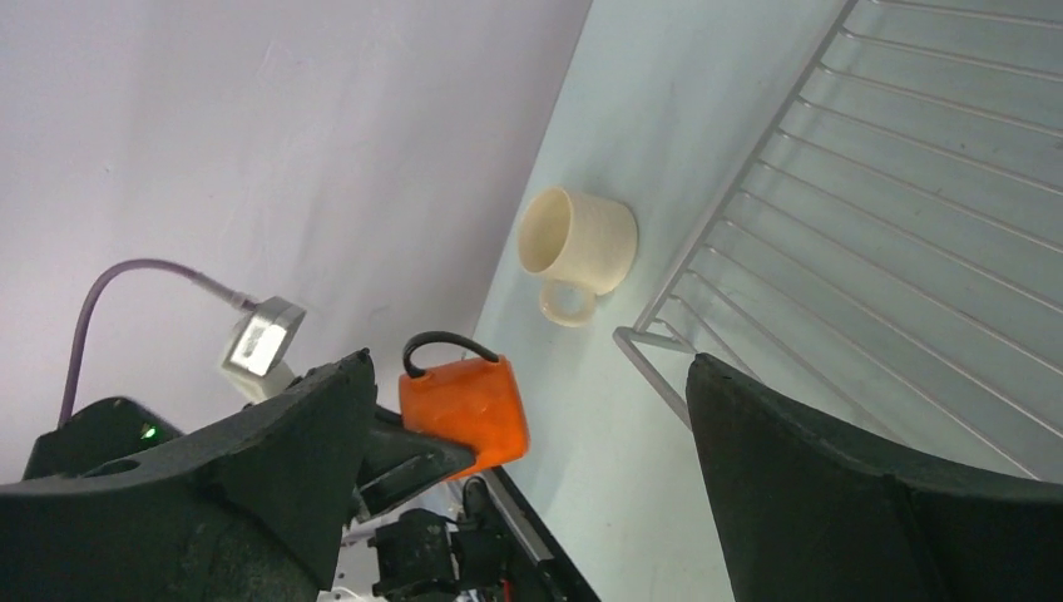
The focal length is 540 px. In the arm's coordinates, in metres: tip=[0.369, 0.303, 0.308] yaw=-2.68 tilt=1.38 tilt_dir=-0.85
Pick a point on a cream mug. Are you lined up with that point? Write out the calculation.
Cream mug: at (577, 235)
Going straight down, the gripper lands at: (939, 434)
Gap right in the image ≈ -0.220 m
Gap up in the image ≈ 0.197 m
Image right, in the arm's axes = (cos(yaw), sin(yaw)) = (cos(-2.68), sin(-2.68)) = (-0.895, -0.445)
Image up, in the arm's axes = (-sin(yaw), cos(yaw)) = (0.445, -0.895)
Move = gap right × image right + gap up × image up = -0.220 × (-0.895, -0.445) + 0.197 × (0.445, -0.895) = (0.285, -0.078) m
Target = tip + move = (0.369, 0.303) + (0.285, -0.078) = (0.654, 0.225) m
Length of the move = √(0.285² + (-0.078)²) = 0.295 m
Lined up (within 0.02 m)? 0.295 ≥ 0.02, so no
